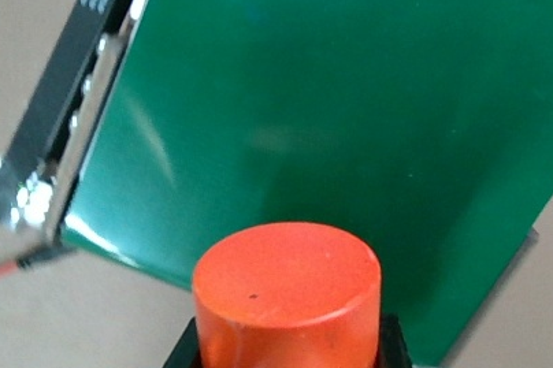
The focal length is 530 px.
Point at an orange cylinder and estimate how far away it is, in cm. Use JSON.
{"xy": [286, 293], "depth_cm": 12.0}
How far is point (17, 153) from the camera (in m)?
0.178
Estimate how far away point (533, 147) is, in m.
0.176
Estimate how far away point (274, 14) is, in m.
0.161
